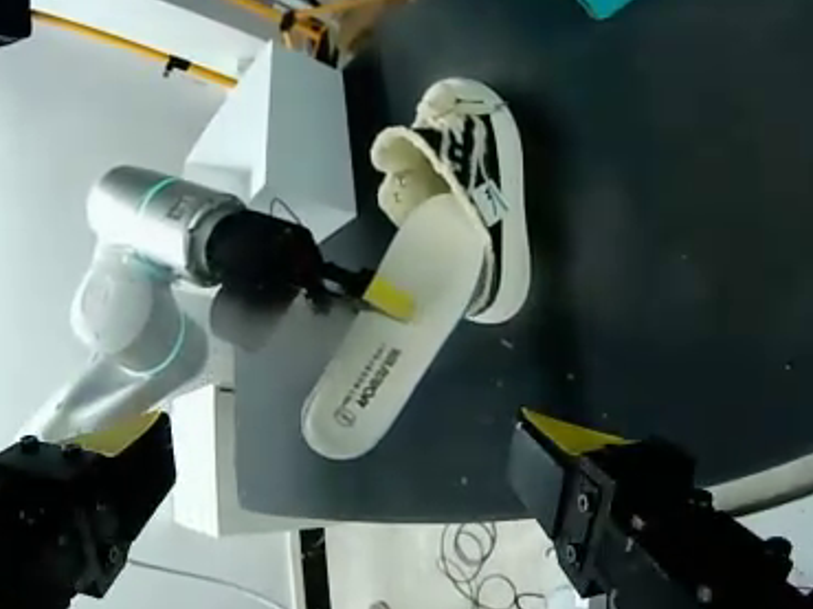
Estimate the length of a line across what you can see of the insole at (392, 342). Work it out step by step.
True size ≈ 21.5 cm
Endpoints: (331, 458), (463, 211)
Size in pixels = √((463 - 331)² + (458 - 211)²) = 280 px
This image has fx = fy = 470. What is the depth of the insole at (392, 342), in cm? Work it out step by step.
Distance from the camera = focal length × true size / size in pixels = 470 × 21.5 / 280 = 36.1 cm
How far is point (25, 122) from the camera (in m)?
1.456
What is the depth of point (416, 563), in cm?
126.4
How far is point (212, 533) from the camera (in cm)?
111.1
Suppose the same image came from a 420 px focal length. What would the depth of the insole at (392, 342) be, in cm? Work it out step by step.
Distance from the camera = focal length × true size / size in pixels = 420 × 21.5 / 280 = 32.2 cm
